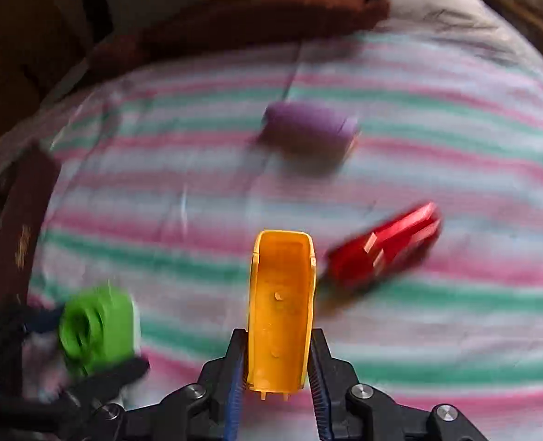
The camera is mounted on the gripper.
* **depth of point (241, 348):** 9.7 cm
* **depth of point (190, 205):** 20.0 cm
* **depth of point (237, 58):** 30.8 cm
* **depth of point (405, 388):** 11.4 cm
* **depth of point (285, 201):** 18.7 cm
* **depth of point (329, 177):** 19.1 cm
